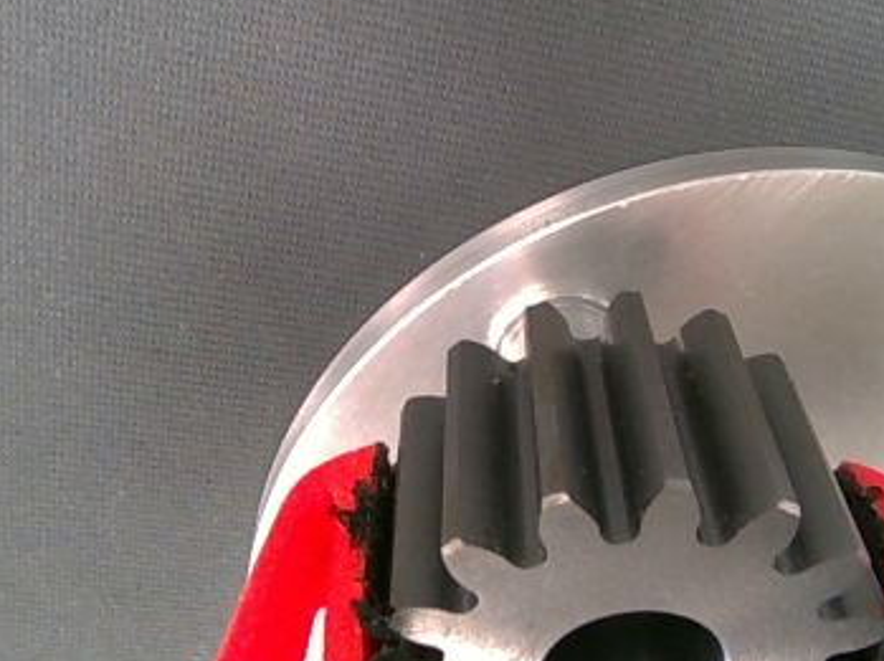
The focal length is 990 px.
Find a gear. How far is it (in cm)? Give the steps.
Pixel: (634, 573)
Opposite edges: (394, 565), (857, 539)
Apparent span = sqrt((857 - 394)^2 + (565 - 539)^2) = 464 px
Actual span: about 3.6 cm
Distance = focal length * actual span / apparent span = 990 * 3.6 / 464 = 7.7 cm
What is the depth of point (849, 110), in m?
0.119
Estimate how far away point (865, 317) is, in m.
0.119
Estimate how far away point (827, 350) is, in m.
0.121
